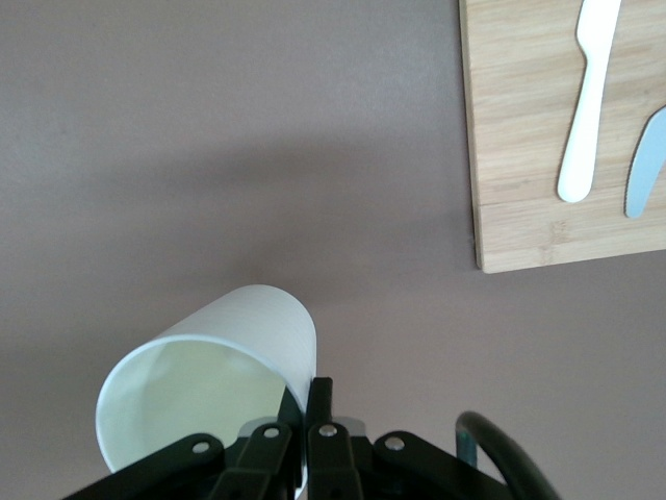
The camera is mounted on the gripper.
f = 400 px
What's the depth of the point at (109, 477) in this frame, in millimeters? The depth of the point at (109, 477) is 98 mm.
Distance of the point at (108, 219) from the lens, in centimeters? The camera sees the point at (108, 219) at a depth of 31.8 cm.
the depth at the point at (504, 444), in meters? Relative to the camera, the point at (504, 444) sits at a depth of 0.092 m.
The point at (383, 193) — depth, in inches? The z-distance from the camera to the point at (383, 193) is 12.1 in.
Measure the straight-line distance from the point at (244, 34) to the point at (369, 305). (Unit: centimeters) Measured point to point, the point at (244, 34) and the point at (369, 305) are 22.4 cm apart.
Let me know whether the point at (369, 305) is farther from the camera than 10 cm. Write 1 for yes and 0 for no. 1
